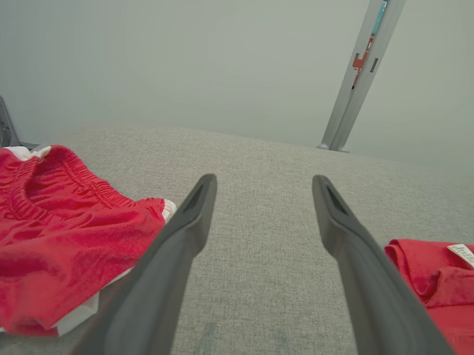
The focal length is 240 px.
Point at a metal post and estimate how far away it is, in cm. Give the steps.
Location: (364, 75)
Edges: (346, 68), (374, 78)
Size in the image = sqrt((374 - 346)**2 + (78 - 68)**2) = 30 px
True size ~ 8.0 cm
Distance = focal length * true size / size in the image = 240 * 8.0 / 30 = 64.0 cm
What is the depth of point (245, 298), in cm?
17.9
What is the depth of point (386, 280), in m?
0.062
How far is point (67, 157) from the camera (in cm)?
27.0
